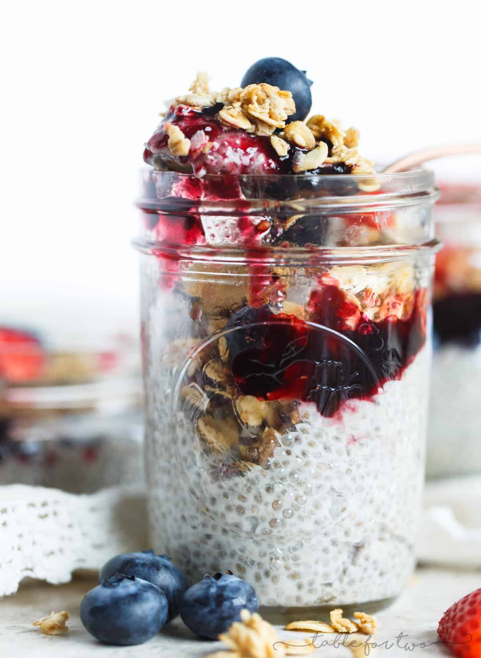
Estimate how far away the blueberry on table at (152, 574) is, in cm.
52.5
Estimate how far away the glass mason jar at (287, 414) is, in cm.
52.5
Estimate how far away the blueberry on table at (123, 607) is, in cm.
50.7
